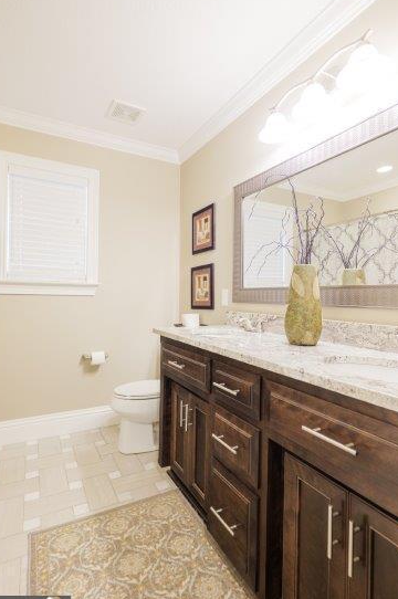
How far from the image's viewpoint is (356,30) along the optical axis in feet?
4.65

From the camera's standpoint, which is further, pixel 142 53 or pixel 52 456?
pixel 52 456

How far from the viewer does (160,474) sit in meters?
1.95

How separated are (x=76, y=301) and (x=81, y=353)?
17.1 inches

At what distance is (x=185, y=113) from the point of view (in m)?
2.29

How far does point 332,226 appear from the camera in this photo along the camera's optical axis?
5.03ft

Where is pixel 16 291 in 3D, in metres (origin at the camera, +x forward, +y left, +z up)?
(2.32, 1.39, 0.06)

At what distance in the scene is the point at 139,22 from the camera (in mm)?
1531

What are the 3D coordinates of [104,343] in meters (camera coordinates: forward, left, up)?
(2.66, 0.82, -0.37)

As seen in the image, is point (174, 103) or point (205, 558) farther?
point (174, 103)

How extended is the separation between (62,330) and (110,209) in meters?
1.10

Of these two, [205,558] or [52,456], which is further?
[52,456]

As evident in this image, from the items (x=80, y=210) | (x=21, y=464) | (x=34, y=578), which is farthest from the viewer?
(x=80, y=210)

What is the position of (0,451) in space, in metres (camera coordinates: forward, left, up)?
(2.21, 1.43, -1.09)

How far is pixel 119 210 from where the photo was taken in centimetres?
271

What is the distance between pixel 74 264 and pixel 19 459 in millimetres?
1462

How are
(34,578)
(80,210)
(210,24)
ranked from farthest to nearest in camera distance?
(80,210) > (210,24) > (34,578)

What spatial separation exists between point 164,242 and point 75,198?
845 mm

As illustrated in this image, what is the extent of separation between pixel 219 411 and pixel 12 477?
1.49m

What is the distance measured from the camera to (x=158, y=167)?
287 centimetres

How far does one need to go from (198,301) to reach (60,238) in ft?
4.04

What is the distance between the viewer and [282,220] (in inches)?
71.7

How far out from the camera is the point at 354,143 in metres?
1.41
